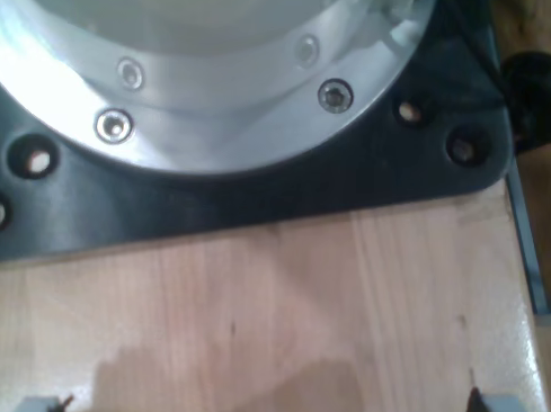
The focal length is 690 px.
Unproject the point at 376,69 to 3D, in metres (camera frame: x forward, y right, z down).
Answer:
(0.164, 0.024, -0.032)

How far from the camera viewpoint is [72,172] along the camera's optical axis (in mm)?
172

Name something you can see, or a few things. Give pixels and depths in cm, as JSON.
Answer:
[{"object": "black base plate", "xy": [216, 205], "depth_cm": 16.3}]

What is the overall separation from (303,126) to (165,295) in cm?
5.6

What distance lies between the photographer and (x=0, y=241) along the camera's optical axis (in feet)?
0.558

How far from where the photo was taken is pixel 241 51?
108 millimetres

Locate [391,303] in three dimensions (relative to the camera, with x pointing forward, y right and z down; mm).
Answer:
(175, 30, 25)

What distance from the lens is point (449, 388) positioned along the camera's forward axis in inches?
6.76

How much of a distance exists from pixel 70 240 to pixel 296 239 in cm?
5.6

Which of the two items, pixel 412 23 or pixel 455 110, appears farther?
pixel 455 110

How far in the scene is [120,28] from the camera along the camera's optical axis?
0.325 feet

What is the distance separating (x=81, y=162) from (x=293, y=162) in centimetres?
5.0

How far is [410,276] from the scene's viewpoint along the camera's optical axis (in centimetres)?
17.6

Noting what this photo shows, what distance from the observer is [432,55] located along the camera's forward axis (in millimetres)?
168

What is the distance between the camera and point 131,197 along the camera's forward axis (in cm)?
16.5

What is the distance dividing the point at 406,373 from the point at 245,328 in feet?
0.139
